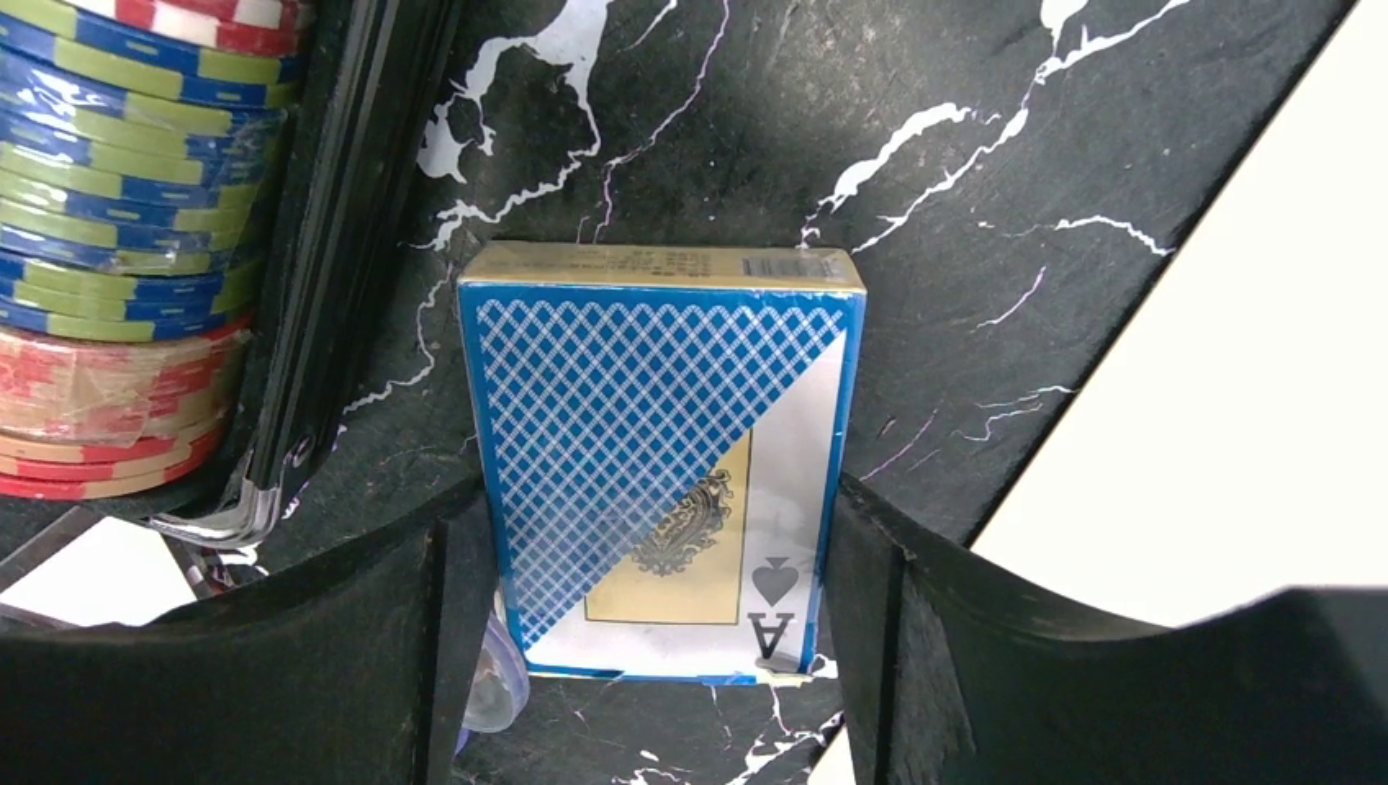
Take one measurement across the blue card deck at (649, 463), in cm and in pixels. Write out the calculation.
Real size ≈ 6.4 cm
Endpoints: (481, 459), (839, 468)
Size in the image = √((839 − 481)² + (468 − 459)²) = 358 px
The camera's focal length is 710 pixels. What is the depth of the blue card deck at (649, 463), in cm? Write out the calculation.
Depth = focal length × real size ÷ size in the image = 710 × 6.4 ÷ 358 = 12.7 cm
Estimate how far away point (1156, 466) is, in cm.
14.7
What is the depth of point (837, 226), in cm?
12.6
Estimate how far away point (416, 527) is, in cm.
10.5
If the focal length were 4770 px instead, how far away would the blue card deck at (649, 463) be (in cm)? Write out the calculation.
Depth = focal length × real size ÷ size in the image = 4770 × 6.4 ÷ 358 = 85.3 cm
